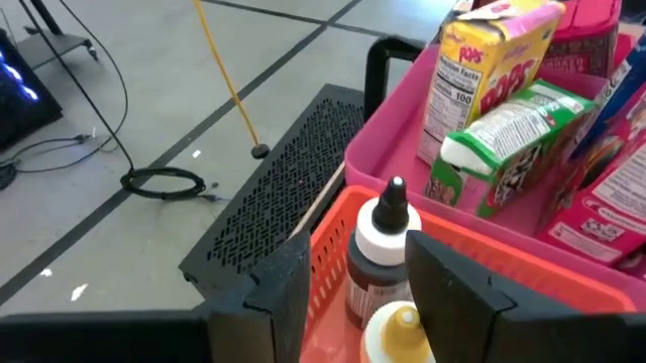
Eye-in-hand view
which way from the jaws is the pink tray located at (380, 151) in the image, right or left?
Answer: right
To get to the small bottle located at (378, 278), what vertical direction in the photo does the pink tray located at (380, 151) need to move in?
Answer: down
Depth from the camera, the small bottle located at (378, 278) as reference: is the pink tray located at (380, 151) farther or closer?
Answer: farther
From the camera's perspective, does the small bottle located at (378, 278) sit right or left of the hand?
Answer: right
